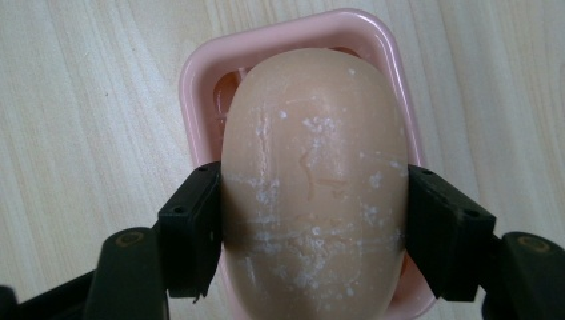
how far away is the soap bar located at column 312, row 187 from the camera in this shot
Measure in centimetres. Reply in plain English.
Looking through the camera, the soap bar located at column 312, row 187 is about 7.1cm away.
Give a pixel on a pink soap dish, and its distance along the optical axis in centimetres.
column 200, row 72, 10.9cm
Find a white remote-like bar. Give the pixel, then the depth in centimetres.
I'd need a view that shows the white remote-like bar, and this one doesn't.
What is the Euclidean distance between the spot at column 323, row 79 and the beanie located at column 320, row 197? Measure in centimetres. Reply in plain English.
I can't find the beanie in this picture.
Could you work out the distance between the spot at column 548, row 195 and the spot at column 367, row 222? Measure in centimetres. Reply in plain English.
The actual distance between the spot at column 548, row 195 and the spot at column 367, row 222 is close to 12.9cm.
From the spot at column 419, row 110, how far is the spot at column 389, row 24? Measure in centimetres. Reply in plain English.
A string stretched from the spot at column 419, row 110 to the spot at column 389, row 24 would measure 4.4cm.
